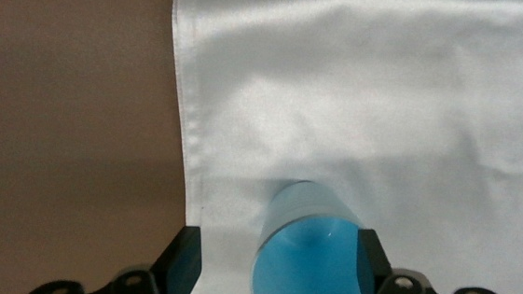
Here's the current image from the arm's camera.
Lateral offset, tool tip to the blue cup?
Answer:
right: 1.3 cm
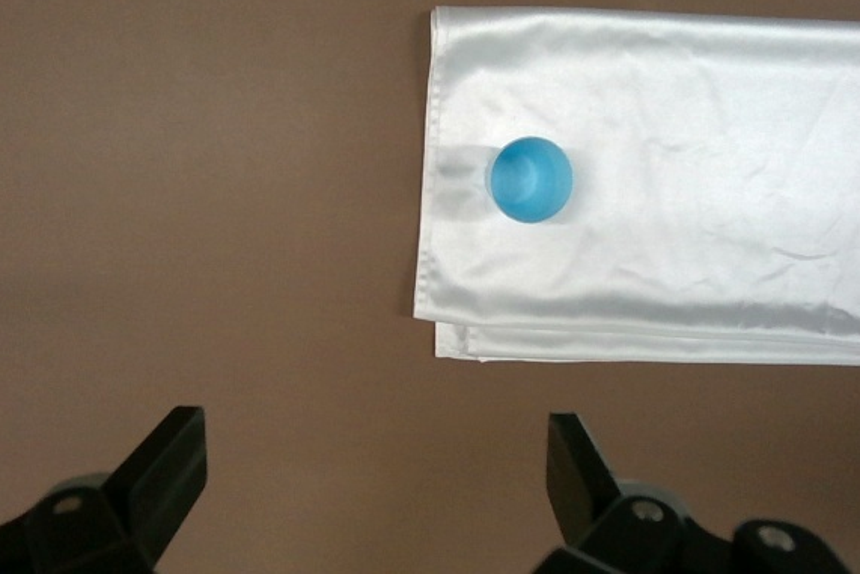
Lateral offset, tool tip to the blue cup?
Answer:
right: 11.6 cm
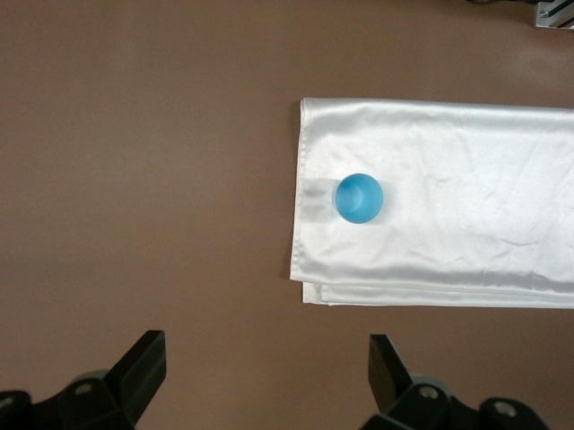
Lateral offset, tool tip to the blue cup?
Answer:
right: 11.7 cm
